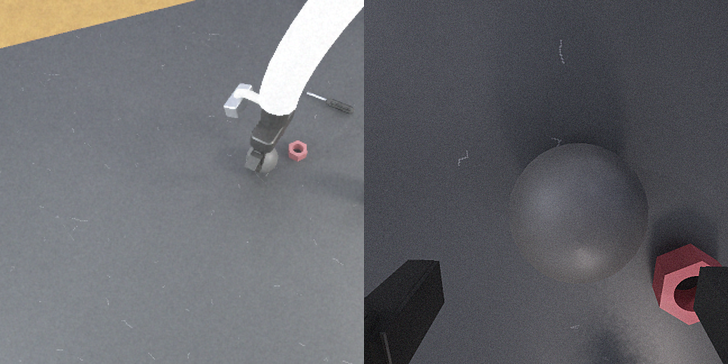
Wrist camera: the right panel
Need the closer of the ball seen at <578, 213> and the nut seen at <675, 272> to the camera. Going with the ball.
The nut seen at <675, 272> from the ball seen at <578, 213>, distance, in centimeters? They're about 7.5 centimeters apart.
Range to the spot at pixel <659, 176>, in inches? Roughly 5.8 inches from the viewpoint.
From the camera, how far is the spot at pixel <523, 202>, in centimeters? It's roughly 10.9 centimeters from the lens.
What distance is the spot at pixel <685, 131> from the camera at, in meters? Roughly 0.139 meters.
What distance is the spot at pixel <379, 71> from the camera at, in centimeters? That's 14.8 centimeters.
